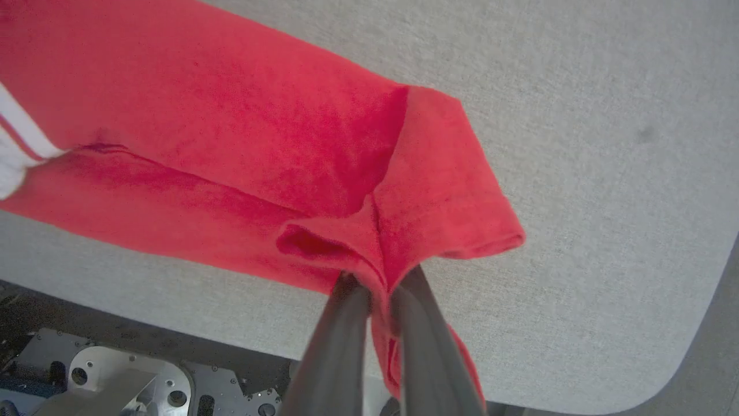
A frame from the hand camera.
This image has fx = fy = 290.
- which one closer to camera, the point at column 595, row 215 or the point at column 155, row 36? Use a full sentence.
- The nearer to the camera, of the point at column 595, row 215 and the point at column 155, row 36, is the point at column 155, row 36.
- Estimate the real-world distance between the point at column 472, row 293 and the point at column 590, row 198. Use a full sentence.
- The 3D distance between the point at column 472, row 293 and the point at column 590, row 198 comes to 10.3 cm.
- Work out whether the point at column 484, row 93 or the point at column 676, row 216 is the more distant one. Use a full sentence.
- Of the point at column 484, row 93 and the point at column 676, row 216, the camera is farther from the point at column 676, row 216.
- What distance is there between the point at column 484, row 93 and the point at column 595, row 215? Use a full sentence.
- The Euclidean distance from the point at column 484, row 93 to the point at column 595, row 215 measures 11.6 cm.
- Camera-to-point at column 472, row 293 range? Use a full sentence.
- The depth at the point at column 472, row 293 is 19.4 cm.
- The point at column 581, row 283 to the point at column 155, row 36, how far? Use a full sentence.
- The real-world distance between the point at column 581, row 283 and the point at column 155, row 36 is approximately 30.8 cm.
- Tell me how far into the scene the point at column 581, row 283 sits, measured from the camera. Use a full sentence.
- The point at column 581, row 283 is at a depth of 20.2 cm.
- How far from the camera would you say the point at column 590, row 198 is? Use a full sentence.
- The point at column 590, row 198 appears at a camera distance of 19.2 cm.
